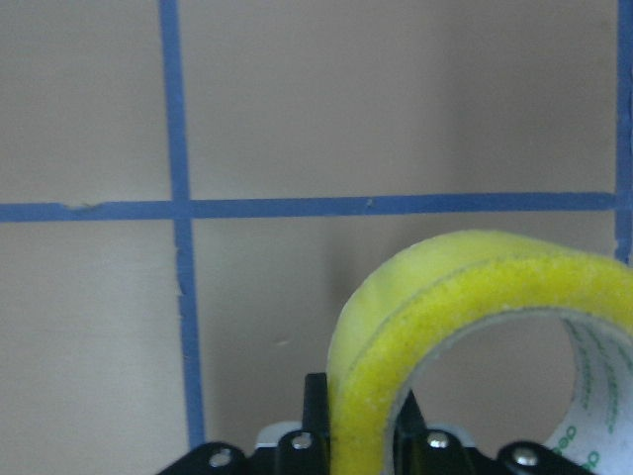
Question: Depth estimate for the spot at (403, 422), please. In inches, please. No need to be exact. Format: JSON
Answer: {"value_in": 5}

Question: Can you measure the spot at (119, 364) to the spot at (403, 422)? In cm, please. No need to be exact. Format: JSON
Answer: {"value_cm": 19}

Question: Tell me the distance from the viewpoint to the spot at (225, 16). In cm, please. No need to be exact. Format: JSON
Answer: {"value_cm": 24}

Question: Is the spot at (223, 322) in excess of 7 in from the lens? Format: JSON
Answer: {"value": true}

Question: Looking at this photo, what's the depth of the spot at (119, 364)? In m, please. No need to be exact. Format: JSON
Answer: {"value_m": 0.26}

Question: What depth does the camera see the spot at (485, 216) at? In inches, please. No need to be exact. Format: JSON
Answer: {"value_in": 10}

